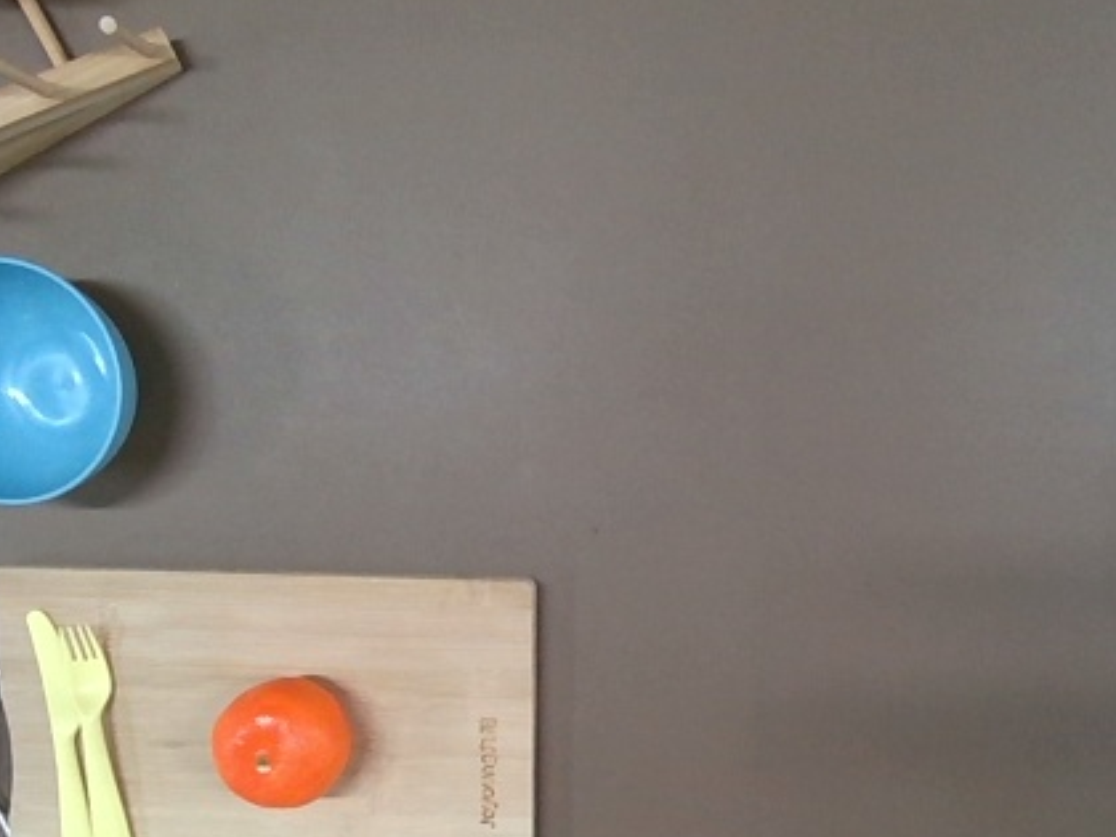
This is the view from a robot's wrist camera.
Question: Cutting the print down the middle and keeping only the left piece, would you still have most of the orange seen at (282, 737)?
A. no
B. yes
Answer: B.

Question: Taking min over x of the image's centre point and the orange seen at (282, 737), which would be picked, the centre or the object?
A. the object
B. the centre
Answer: A.

